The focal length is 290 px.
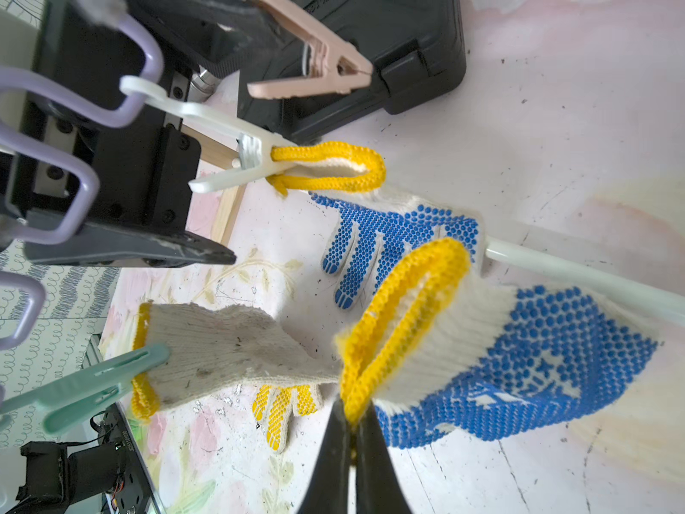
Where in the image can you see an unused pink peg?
[310, 76]

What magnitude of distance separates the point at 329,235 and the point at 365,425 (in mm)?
225

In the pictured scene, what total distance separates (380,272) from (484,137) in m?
0.128

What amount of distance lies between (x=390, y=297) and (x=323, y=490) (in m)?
0.045

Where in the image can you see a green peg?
[87,391]

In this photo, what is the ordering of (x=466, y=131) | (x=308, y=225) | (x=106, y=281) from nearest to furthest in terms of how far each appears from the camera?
(x=466, y=131), (x=308, y=225), (x=106, y=281)

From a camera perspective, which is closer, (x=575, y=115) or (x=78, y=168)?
(x=78, y=168)

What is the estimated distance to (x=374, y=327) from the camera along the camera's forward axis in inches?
3.29

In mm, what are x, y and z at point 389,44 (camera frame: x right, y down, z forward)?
(34, -142, 203)

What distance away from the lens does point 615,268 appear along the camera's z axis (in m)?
0.165

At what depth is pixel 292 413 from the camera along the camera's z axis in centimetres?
28.9

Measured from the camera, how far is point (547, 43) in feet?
0.656

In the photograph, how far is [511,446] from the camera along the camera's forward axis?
183mm

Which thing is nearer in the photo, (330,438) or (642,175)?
(330,438)

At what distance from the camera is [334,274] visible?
284mm

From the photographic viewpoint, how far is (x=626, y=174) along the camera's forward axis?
0.548 ft

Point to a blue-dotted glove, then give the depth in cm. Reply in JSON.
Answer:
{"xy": [385, 223], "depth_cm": 24.5}

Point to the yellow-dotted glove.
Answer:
(224, 351)

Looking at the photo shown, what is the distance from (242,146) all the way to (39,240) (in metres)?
0.088

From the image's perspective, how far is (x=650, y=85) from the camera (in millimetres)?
165

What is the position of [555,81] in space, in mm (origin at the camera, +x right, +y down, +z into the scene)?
(148, -113, 194)
